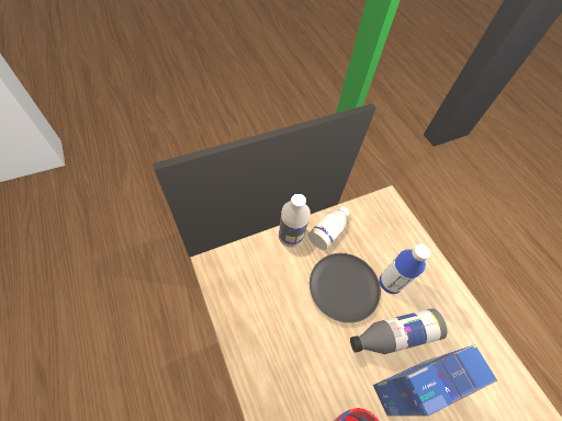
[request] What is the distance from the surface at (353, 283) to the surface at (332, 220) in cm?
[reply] 15 cm
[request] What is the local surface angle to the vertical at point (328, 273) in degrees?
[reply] 89°
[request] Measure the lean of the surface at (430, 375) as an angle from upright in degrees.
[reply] 90°
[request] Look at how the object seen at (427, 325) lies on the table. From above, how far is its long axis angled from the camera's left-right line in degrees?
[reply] 14°
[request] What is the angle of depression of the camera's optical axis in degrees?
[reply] 58°
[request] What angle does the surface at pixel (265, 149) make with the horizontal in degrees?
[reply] 90°
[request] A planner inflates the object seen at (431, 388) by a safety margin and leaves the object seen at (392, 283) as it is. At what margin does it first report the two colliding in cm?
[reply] 14 cm
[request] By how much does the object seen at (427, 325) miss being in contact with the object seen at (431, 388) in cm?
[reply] 3 cm
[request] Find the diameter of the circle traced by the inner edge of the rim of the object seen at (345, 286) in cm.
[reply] 16 cm
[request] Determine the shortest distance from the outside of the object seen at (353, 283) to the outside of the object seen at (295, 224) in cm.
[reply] 6 cm
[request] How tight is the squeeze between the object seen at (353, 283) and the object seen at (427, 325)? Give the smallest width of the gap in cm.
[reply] 2 cm
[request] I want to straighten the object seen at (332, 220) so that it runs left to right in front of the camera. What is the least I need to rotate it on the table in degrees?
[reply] 50°
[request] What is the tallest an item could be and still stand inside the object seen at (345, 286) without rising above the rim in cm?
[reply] 1 cm
